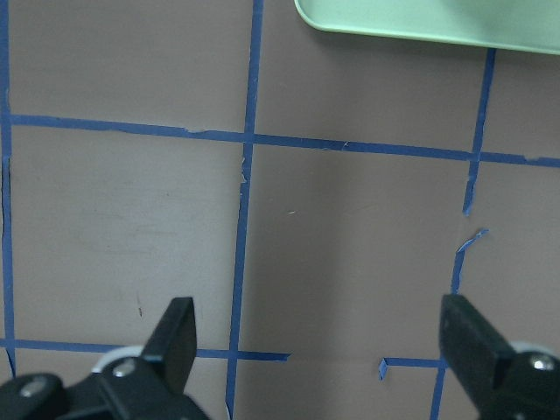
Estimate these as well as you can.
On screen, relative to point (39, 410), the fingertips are higher.
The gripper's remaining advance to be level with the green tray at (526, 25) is 29.8 cm.
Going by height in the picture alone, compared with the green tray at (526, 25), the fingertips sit lower.
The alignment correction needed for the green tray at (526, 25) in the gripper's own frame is 22.4 cm to the right and 16.7 cm up.
